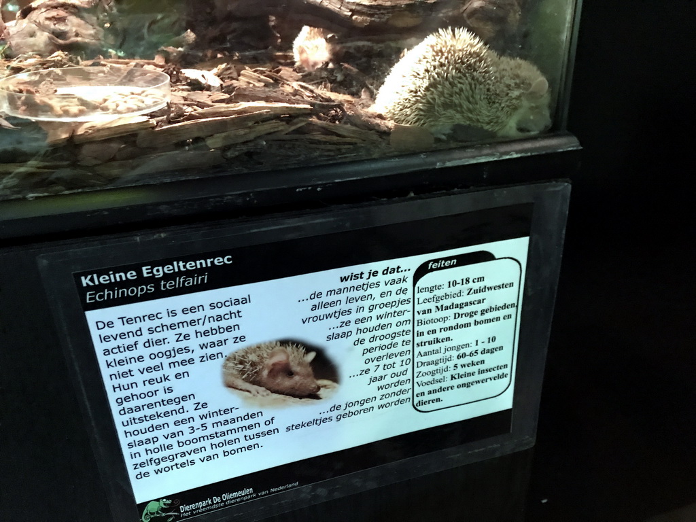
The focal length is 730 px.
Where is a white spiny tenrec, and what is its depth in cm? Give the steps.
Location: (464, 88)
Opposite edges: (386, 78), (549, 98)
Size in pixels = √((549 - 386)² + (98 - 78)²) = 164 px
Real size ≈ 14.0 cm
Depth = focal length × real size / size in pixels = 730 × 14.0 / 164 = 62.3 cm
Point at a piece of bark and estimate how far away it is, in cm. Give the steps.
Location: (198, 128)
Opposite edges: (136, 141), (274, 115)
Size in pixels = √((274 - 136)² + (141 - 115)²) = 140 px
Real size ≈ 11.1 cm
Depth = focal length × real size / size in pixels = 730 × 11.1 / 140 = 57.9 cm
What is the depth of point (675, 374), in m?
0.793
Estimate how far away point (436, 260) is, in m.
0.670
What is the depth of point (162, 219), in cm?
59.1
